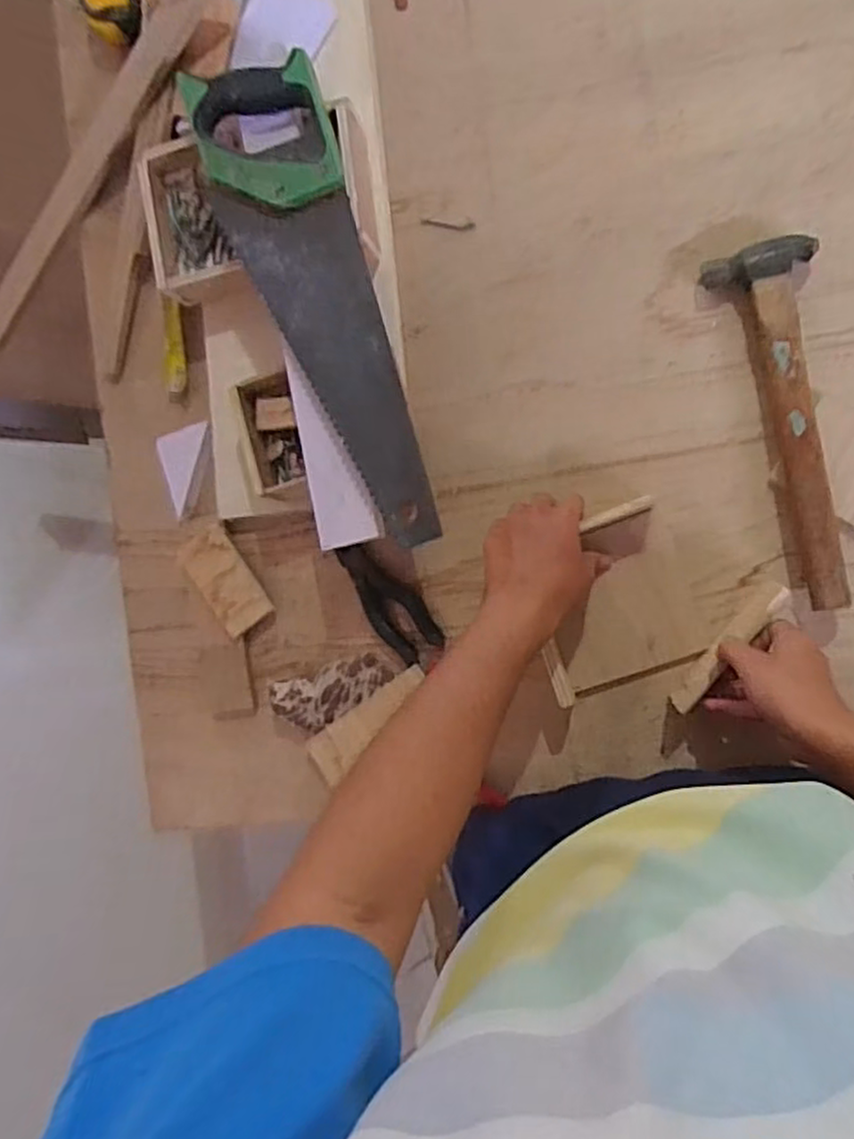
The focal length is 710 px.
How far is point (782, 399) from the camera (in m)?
0.569
